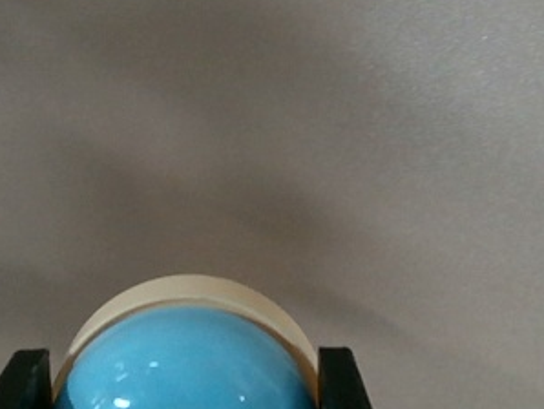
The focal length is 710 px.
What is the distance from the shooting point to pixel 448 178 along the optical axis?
199mm

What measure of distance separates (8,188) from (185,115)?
5.7cm

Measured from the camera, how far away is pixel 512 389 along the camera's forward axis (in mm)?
215

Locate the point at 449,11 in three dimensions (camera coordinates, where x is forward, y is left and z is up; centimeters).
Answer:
(18.7, -4.8, 5.2)

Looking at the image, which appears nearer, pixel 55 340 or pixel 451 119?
pixel 451 119

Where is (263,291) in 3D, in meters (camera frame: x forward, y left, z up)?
(0.209, 0.003, -0.025)

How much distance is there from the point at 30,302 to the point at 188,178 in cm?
6.3

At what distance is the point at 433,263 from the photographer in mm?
206

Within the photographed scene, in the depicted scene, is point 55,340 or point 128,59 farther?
point 55,340

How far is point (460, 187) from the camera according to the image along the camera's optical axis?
0.200m

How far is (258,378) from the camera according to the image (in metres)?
0.139

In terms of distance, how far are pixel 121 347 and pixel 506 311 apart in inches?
4.62

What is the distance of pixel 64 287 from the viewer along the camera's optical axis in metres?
0.211

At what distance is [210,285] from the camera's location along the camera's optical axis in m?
0.158

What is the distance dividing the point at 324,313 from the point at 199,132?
0.208ft

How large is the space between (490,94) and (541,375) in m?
0.083

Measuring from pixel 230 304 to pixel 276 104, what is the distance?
0.065 meters

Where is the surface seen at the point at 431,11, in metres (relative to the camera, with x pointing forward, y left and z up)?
(0.188, -0.043, 0.052)

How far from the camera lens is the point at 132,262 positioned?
0.684 feet

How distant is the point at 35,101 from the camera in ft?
0.645
